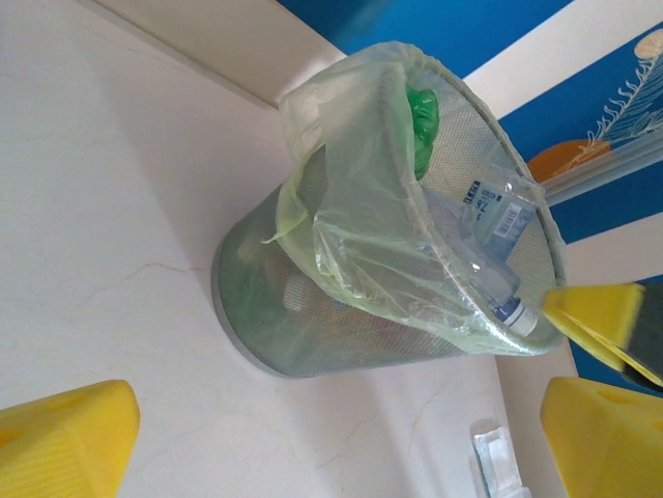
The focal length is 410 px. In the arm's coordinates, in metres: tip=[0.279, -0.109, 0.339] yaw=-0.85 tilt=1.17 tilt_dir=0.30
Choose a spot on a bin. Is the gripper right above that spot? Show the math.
Bin: at (342, 312)
Where the gripper would land: (37, 466)
Offset right in the image ≈ 0.145 m
Offset up in the image ≈ 0.107 m
Image right, in the arm's axes = (cos(yaw), sin(yaw)) = (cos(-0.85), sin(-0.85)) = (0.660, -0.751)
Image up, in the arm's axes = (-sin(yaw), cos(yaw)) = (0.751, 0.660)
Move = offset right × image right + offset up × image up = 0.145 × (0.660, -0.751) + 0.107 × (0.751, 0.660) = (0.176, -0.038) m
New position = tip + move = (0.279, -0.109) + (0.176, -0.038) = (0.455, -0.147) m
Length of the move = √(0.176² + (-0.038)²) = 0.180 m
Lined up (within 0.02 m)? 0.180 ≥ 0.02, so no
